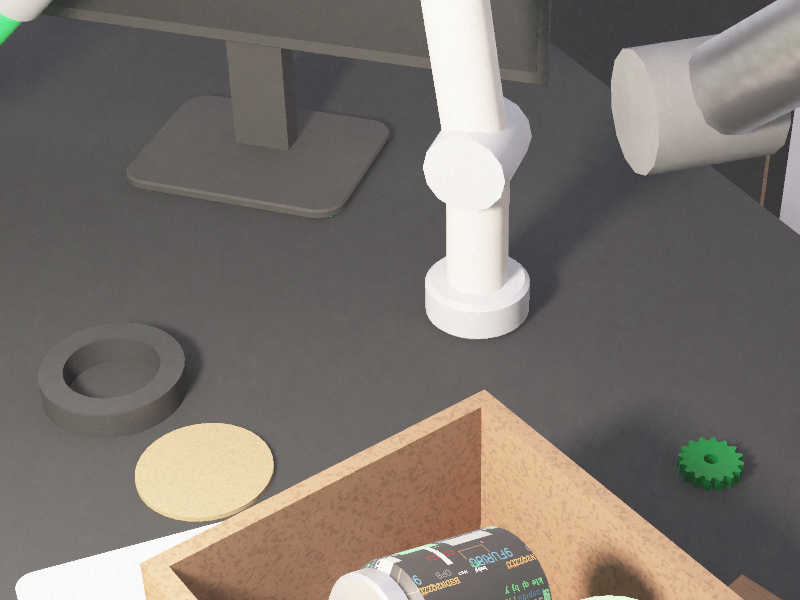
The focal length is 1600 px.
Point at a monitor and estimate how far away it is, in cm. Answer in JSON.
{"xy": [264, 117], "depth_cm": 151.4}
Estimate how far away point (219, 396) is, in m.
1.252
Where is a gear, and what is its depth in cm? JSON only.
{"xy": [710, 464], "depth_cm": 116.0}
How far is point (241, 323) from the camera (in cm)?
132.7
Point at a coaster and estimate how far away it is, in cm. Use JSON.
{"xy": [204, 472], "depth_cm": 117.7}
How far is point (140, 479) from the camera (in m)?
1.172
